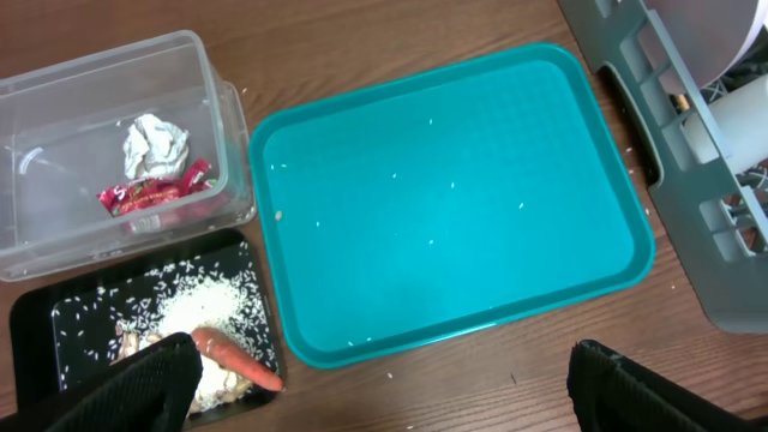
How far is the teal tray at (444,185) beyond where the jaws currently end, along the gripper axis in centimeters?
35.4
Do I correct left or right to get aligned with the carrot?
left
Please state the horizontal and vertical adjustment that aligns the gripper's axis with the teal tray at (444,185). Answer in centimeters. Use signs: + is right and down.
(6.8, 9.5)
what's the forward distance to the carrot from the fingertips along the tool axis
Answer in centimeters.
22.9
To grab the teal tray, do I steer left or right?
right
